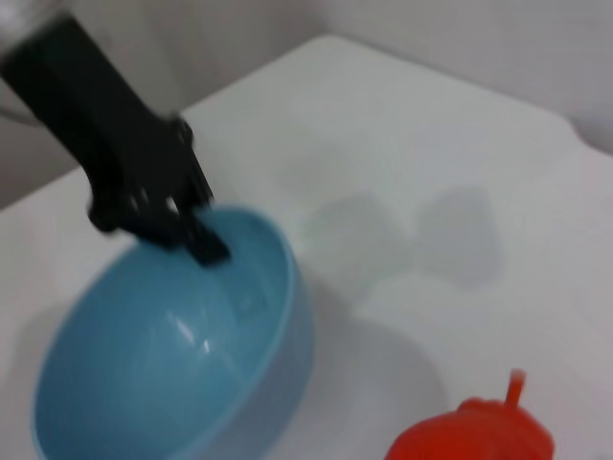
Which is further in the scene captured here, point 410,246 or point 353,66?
point 353,66

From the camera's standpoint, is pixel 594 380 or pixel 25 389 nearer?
pixel 594 380

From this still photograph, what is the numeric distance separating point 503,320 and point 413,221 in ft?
0.371

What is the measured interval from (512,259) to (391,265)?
8.1 centimetres

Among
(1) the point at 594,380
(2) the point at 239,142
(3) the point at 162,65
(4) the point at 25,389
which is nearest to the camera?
(1) the point at 594,380

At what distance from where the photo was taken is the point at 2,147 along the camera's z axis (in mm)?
1079

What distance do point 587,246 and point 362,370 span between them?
0.166 m

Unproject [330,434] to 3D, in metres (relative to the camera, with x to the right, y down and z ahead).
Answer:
(0.010, 0.113, 0.325)

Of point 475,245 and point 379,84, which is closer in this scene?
point 475,245

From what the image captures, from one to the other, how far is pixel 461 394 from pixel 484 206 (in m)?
0.159

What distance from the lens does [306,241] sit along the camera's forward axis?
45.4 centimetres

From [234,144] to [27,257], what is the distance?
0.225 meters

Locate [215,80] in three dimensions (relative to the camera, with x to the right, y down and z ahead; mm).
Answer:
(-173, -268, 1037)

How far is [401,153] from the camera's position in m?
0.507

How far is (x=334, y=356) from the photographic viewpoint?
0.365m

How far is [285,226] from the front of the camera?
47.8cm

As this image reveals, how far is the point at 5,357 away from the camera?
453mm

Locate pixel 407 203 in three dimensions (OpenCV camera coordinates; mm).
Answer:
(74, -22, 455)

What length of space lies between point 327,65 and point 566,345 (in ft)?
1.494

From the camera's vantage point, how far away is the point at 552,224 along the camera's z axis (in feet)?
1.301

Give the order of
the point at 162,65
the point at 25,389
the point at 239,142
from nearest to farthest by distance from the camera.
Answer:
1. the point at 25,389
2. the point at 239,142
3. the point at 162,65

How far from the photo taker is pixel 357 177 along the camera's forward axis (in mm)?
498

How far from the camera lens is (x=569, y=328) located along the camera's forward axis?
33.5cm
